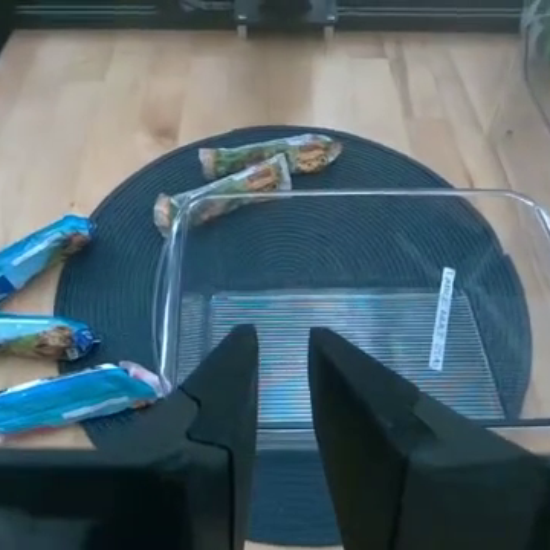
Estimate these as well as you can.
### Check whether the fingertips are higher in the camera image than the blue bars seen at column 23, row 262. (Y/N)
N.

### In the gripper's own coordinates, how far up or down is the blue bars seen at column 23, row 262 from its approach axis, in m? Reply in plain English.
You'd move 0.07m down.

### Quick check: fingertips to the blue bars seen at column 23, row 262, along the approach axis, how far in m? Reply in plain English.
About 0.27m.

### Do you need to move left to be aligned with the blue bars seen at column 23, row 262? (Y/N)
Y.

